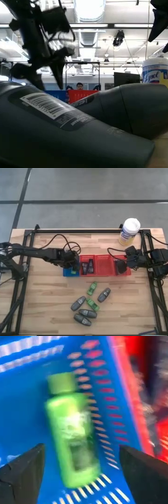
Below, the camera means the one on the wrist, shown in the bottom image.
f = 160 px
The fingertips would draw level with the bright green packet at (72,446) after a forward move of 0.019 metres.
